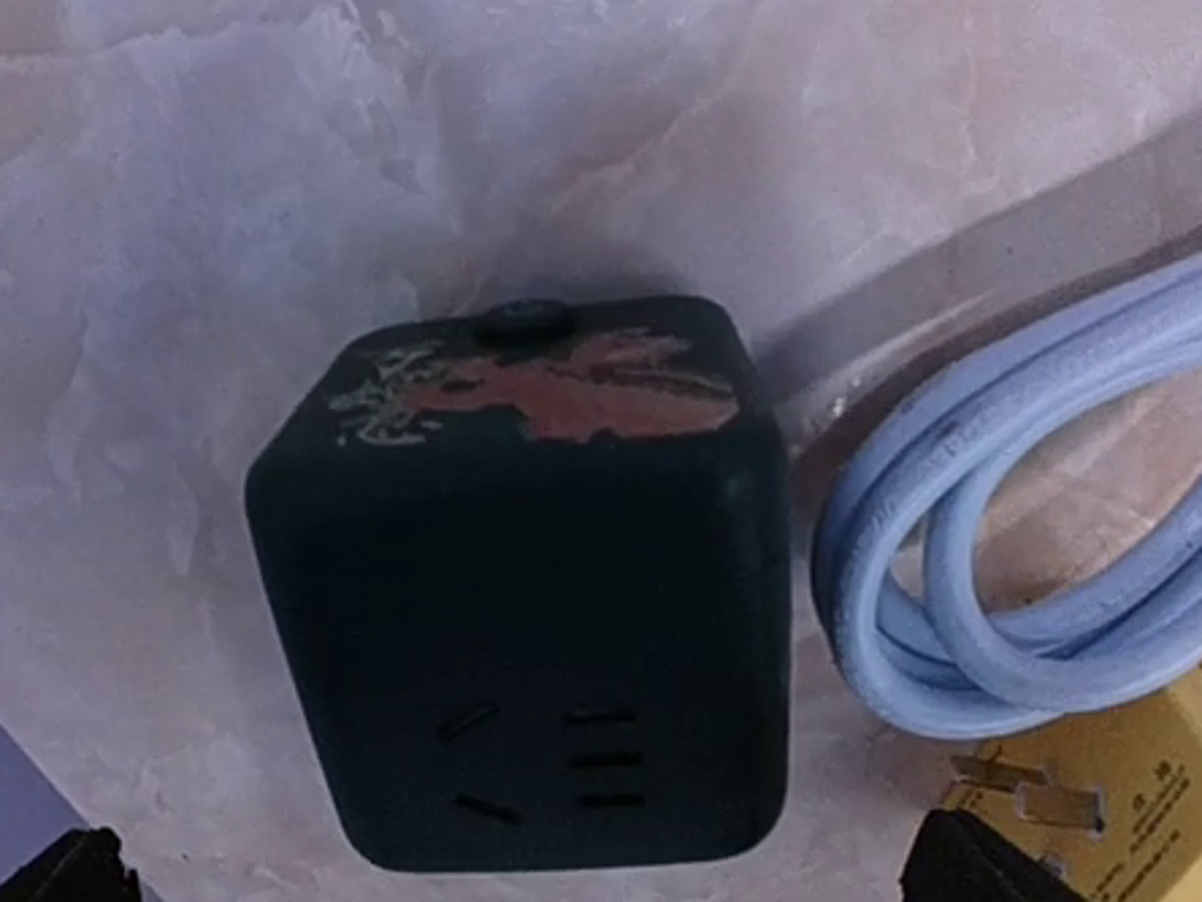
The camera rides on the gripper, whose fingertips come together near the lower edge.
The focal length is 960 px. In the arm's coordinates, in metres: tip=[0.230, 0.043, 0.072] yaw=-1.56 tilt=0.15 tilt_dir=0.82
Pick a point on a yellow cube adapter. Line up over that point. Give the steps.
Yellow cube adapter: at (1200, 808)
Spot straight below the gripper: (525, 815)
Gap right in the image ≈ 0.095 m
Gap up in the image ≈ -0.010 m
Image right, in the arm's axes = (cos(yaw), sin(yaw)) = (cos(-1.56), sin(-1.56)) = (0.011, -1.000)
Image up, in the arm's axes = (-sin(yaw), cos(yaw)) = (1.000, 0.011)
Move = gap right × image right + gap up × image up = 0.095 × (0.011, -1.000) + (-0.010) × (1.000, 0.011) = (-0.009, -0.095) m
Target = tip + move = (0.230, 0.043) + (-0.009, -0.095) = (0.221, -0.052) m
Distance to move = √((-0.009)² + (-0.095)²) = 0.095 m
Lined up already (within 0.02 m)? 0.095 ≥ 0.02, so no
